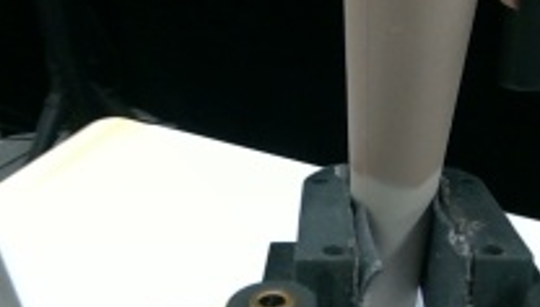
* **distance camera to the point at (188, 199):** 50 centimeters
* **distance camera to the point at (157, 102):** 152 centimeters
* **distance camera to the point at (294, 27):** 122 centimeters
* **distance camera to the point at (172, 29):** 137 centimeters
* **distance camera to the point at (128, 131):** 61 centimeters
